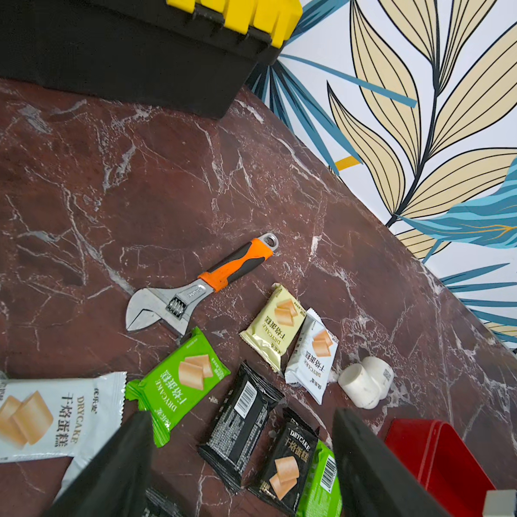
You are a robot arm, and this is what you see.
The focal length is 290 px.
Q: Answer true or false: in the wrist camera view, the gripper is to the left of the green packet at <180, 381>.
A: false
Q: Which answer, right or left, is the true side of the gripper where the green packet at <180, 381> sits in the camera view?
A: left
